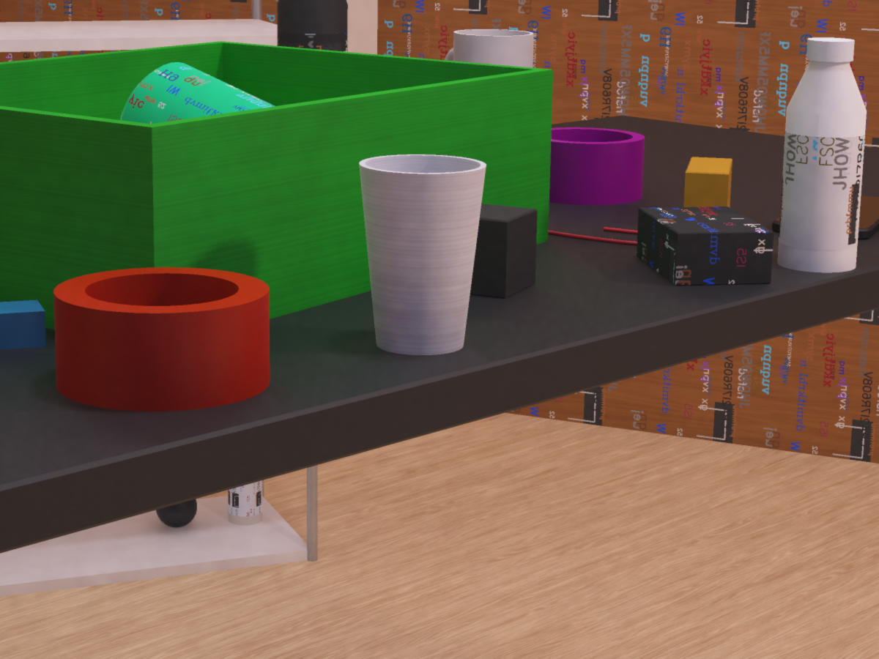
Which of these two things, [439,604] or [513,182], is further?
[439,604]

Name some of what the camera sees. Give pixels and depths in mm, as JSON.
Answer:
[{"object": "bottle", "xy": [822, 163], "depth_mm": 1244}, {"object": "cup", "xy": [421, 247], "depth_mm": 1011}]

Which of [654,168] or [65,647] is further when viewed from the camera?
[65,647]

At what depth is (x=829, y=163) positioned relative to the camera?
4.081 ft

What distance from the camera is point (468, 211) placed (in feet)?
3.333

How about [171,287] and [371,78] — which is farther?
[371,78]

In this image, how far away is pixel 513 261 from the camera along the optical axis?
1.172 m

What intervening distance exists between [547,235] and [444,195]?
13.92 inches

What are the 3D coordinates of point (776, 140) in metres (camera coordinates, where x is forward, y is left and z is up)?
(1.876, -0.329, 0.184)

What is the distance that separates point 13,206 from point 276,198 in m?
0.146

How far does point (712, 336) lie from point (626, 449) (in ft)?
8.158

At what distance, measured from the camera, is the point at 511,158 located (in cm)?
129.5

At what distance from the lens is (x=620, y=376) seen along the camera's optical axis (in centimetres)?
109.8

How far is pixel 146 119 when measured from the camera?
1245 mm

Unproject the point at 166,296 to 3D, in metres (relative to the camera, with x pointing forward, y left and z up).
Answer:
(0.997, 0.141, 0.017)

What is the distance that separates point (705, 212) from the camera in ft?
4.187

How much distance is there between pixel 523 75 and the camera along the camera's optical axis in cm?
129.2

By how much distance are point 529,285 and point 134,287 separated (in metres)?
0.301
